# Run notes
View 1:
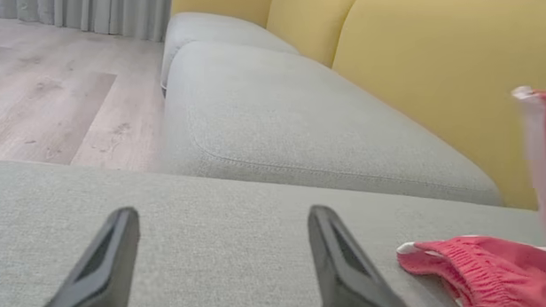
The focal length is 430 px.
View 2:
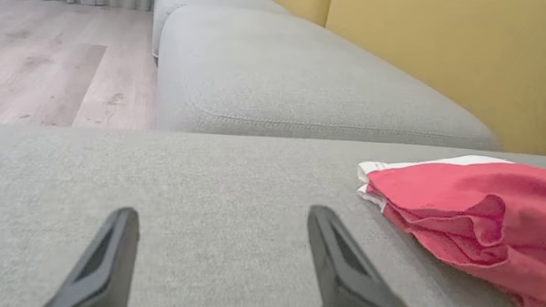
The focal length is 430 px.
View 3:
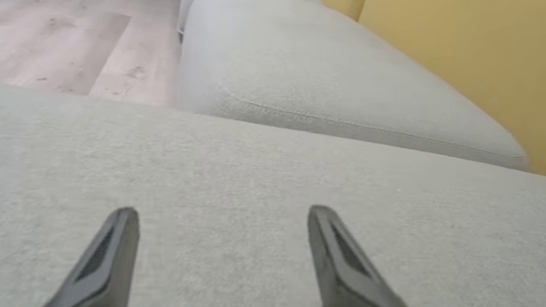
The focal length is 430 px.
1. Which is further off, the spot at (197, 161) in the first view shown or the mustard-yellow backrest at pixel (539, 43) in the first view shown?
mustard-yellow backrest at pixel (539, 43) in the first view shown
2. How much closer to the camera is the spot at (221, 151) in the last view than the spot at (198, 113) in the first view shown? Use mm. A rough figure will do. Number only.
431
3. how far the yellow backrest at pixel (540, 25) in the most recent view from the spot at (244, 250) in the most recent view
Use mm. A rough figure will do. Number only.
862
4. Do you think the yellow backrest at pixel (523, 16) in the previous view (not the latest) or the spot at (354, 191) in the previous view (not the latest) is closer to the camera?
spot at (354, 191) in the previous view (not the latest)
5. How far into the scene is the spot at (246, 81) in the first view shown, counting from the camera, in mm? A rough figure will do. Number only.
994
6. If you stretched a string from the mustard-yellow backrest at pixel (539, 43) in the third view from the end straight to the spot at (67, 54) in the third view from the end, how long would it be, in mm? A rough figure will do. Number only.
2448
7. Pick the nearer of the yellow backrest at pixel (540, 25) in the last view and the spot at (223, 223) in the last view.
spot at (223, 223) in the last view
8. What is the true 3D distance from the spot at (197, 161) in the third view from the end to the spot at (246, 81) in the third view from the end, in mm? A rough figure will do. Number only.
389
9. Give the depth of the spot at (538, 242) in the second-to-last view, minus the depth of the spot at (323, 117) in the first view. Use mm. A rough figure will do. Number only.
-577
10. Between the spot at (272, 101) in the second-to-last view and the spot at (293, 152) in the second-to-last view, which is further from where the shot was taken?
spot at (272, 101) in the second-to-last view
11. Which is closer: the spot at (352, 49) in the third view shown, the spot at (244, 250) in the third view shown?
spot at (244, 250) in the third view shown
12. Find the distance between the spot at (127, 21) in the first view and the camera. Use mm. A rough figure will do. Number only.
3488
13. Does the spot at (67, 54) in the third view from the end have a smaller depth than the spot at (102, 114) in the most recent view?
no
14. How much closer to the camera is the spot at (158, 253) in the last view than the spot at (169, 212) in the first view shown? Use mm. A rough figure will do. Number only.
138
